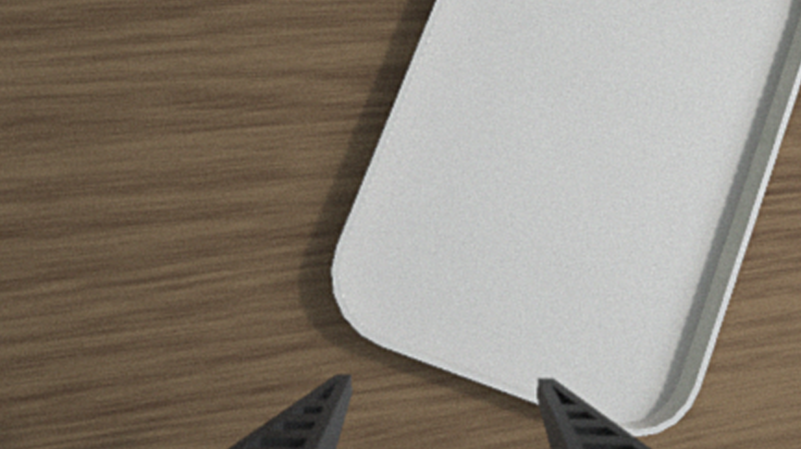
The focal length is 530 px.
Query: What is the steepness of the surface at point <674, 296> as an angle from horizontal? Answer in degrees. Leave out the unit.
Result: 0
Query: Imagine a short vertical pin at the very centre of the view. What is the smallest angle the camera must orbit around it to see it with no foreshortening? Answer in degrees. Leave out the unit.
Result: 82
